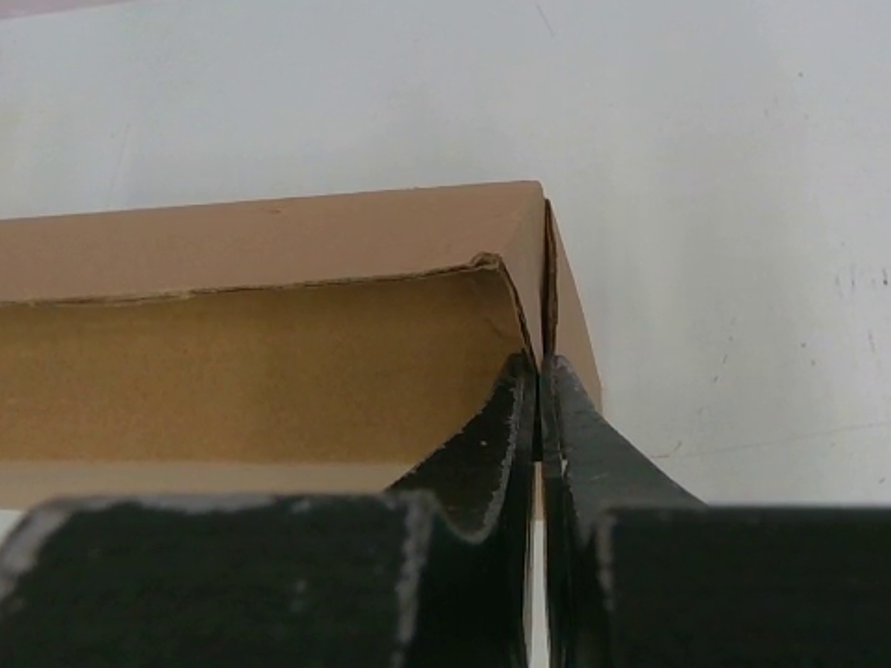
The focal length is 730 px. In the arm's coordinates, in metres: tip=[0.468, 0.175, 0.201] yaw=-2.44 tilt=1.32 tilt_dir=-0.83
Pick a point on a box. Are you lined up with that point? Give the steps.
Box: pixel (272, 343)
Going straight down, the gripper lands at: (538, 374)
Offset right in the picture ≈ -0.059 m
Offset up in the picture ≈ 0.009 m
Picture right, in the arm's axes = (cos(yaw), sin(yaw)) = (cos(-2.44), sin(-2.44)) = (-0.764, -0.645)
Picture up, in the arm's axes = (-sin(yaw), cos(yaw)) = (0.645, -0.764)
Move = offset right * picture right + offset up * picture up = -0.059 * (-0.764, -0.645) + 0.009 * (0.645, -0.764) = (0.051, 0.031) m
Target = tip + move = (0.468, 0.175) + (0.051, 0.031) = (0.519, 0.206) m
Distance to move = sqrt(0.051^2 + 0.031^2) = 0.060 m
Lined up (within 0.02 m)? 0.060 >= 0.02, so no
